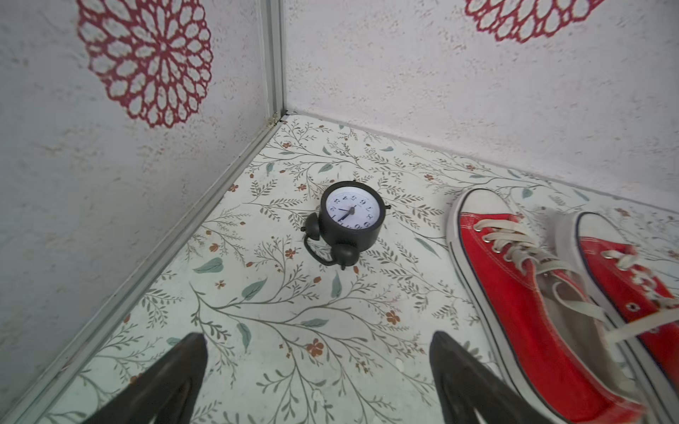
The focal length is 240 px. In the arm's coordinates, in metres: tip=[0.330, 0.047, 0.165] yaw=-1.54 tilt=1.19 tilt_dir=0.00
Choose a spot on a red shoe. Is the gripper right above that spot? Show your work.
Red shoe: pixel (557, 365)
Going straight down, the gripper lands at: (311, 392)
Offset right in the picture ≈ 0.201 m
Offset up in the picture ≈ 0.012 m
Picture right, in the arm's axes = (cos(yaw), sin(yaw)) = (cos(-1.54), sin(-1.54)) = (0.031, -1.000)
Picture up, in the arm's axes = (-sin(yaw), cos(yaw)) = (1.000, 0.031)
Move = offset right × picture right + offset up × picture up = 0.201 × (0.031, -1.000) + 0.012 × (1.000, 0.031) = (0.018, -0.201) m
Goal = tip + move = (0.330, 0.047) + (0.018, -0.201) = (0.348, -0.154) m
Distance to move = √(0.018² + (-0.201)²) = 0.202 m
Lined up (within 0.02 m)? 0.202 ≥ 0.02, so no
